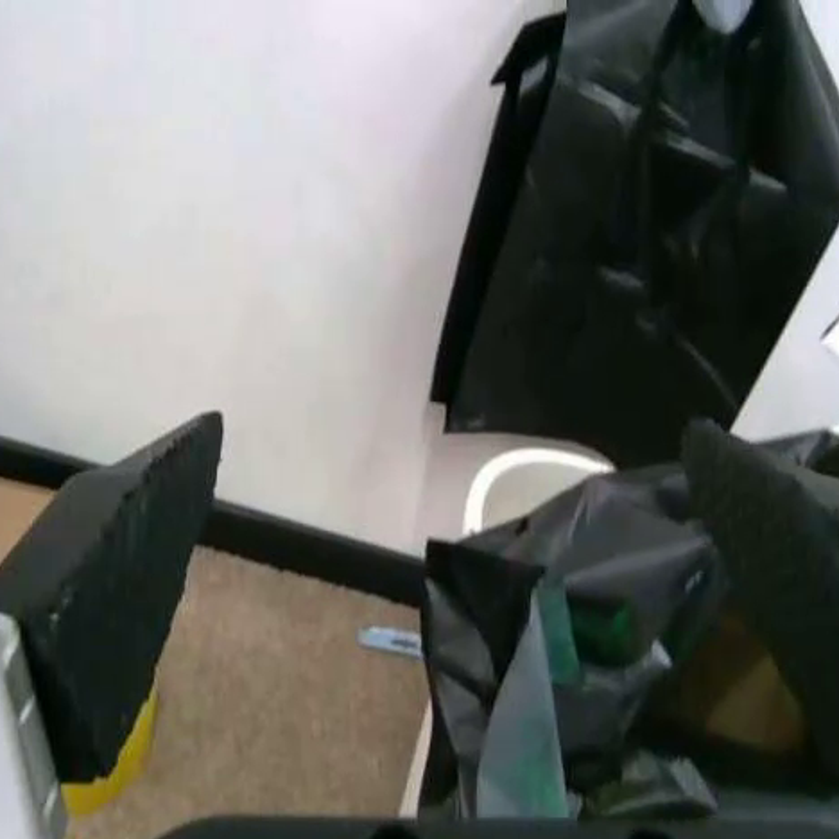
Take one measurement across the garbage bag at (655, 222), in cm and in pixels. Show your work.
Actual size ≈ 28.8 cm
Edge pixels: (482, 186), (819, 257)
Size in pixels = √((819 − 482)² + (257 − 186)²) = 344 px
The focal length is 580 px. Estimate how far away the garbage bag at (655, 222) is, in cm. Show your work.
Depth = focal length × actual size ÷ size in pixels = 580 × 28.8 ÷ 344 = 48.6 cm
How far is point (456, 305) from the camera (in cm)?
57.8
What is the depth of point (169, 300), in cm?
57.5
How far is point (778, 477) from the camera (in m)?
0.099
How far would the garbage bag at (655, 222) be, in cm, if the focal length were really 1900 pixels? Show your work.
Depth = focal length × actual size ÷ size in pixels = 1900 × 28.8 ÷ 344 = 159.1 cm
